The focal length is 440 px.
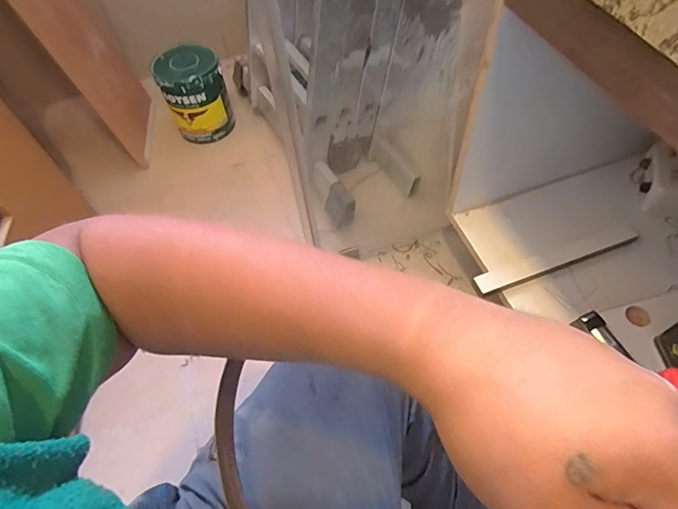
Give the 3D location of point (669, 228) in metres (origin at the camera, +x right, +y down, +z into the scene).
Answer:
(0.614, -0.048, 0.816)

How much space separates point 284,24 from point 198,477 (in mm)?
1058

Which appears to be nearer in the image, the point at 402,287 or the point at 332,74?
the point at 402,287

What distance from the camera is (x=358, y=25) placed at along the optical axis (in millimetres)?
849

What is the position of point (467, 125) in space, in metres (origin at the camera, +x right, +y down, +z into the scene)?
(0.208, -0.208, 0.710)

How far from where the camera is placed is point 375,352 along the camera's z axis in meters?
0.182

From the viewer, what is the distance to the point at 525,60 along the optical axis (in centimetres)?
76.4

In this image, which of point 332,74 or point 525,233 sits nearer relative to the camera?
point 525,233

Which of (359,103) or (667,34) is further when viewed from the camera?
(359,103)

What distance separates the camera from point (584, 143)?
87.2 centimetres

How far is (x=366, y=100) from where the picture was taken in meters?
1.007

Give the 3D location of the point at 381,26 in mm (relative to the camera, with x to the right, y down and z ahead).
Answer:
(85, -453, 874)

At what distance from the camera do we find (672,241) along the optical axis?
80.3 centimetres

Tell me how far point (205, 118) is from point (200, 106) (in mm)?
41

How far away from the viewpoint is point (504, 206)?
2.864 feet

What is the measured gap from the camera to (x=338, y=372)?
1.589 feet

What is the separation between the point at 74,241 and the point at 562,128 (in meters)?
0.861

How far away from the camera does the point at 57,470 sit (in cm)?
19.3

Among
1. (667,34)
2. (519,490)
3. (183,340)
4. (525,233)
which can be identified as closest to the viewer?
(519,490)

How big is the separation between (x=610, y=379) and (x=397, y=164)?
991mm

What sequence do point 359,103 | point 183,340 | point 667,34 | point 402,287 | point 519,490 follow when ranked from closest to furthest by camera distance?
1. point 519,490
2. point 402,287
3. point 183,340
4. point 667,34
5. point 359,103

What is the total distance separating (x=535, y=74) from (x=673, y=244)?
1.309 ft

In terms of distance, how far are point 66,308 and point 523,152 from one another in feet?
2.744
